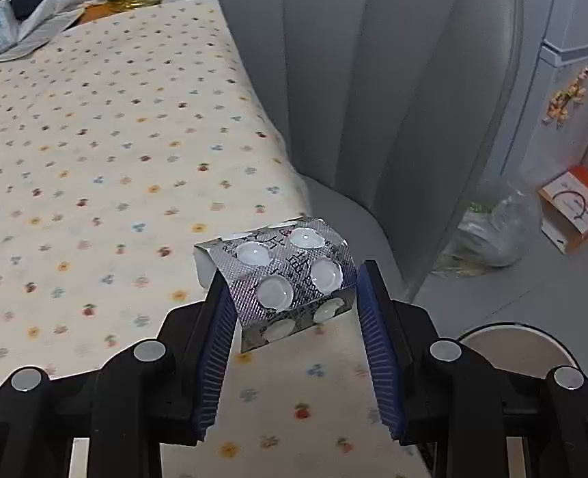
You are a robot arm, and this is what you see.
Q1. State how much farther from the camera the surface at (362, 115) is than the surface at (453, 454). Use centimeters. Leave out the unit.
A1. 52.4

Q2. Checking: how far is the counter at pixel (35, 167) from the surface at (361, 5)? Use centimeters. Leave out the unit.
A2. 45.8

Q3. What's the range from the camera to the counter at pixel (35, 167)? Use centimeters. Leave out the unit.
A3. 28.6

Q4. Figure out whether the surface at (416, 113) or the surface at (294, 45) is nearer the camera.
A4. surface at (416, 113)

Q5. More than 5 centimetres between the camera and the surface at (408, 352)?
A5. Yes

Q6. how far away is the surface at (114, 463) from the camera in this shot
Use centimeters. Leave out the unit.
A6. 5.1

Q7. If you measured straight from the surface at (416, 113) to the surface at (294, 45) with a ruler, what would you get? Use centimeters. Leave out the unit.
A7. 22.0

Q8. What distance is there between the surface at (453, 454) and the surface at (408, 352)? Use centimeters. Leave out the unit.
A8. 2.8

